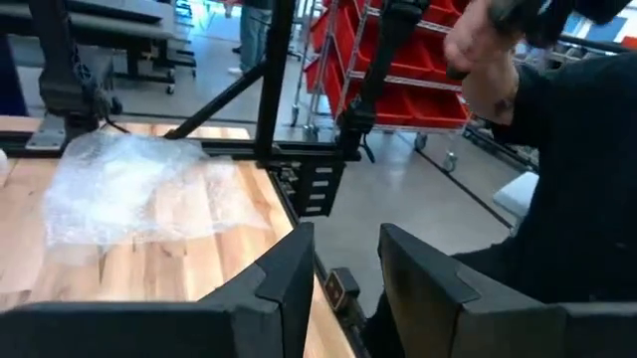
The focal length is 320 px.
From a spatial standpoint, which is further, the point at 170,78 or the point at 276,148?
the point at 170,78

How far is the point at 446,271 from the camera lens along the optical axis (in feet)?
0.23

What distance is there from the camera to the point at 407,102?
6.918 feet

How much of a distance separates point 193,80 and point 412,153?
2.14 meters

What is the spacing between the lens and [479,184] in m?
2.35

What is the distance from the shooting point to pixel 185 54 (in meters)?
3.41

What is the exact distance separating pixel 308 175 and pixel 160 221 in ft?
1.22

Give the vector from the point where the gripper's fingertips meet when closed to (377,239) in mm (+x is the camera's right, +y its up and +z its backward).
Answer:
(267, -263, -1475)

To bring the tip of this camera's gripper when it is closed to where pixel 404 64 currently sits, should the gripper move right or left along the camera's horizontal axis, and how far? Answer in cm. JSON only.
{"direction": "right", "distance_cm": 50.5}

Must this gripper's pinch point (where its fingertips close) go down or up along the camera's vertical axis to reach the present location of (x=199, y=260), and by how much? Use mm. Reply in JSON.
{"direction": "down", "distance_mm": 95}

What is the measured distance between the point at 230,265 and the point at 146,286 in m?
0.11

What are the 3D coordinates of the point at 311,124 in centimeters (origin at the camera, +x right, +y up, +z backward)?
(-7.7, 42.7, -242.2)

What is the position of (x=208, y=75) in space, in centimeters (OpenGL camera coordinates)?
(-115.0, 108.8, -327.1)

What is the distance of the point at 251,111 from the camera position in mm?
2595

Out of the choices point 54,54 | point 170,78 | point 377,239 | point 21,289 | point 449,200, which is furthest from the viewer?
point 170,78

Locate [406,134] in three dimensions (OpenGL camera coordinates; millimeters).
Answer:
(767, 424, -2901)

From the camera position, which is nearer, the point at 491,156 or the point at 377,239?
the point at 377,239

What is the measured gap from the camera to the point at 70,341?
1.37 inches

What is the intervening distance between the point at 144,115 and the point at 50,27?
6.306 ft

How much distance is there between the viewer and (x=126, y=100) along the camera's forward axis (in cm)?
236.8

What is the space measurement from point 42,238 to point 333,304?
0.41 meters

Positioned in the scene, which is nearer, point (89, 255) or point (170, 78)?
point (89, 255)

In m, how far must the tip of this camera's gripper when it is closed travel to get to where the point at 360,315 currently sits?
0.34

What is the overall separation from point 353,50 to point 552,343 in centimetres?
181.9

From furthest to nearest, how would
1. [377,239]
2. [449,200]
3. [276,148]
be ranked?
[449,200] → [377,239] → [276,148]

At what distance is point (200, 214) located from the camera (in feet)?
1.79

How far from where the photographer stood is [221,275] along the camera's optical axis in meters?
0.45
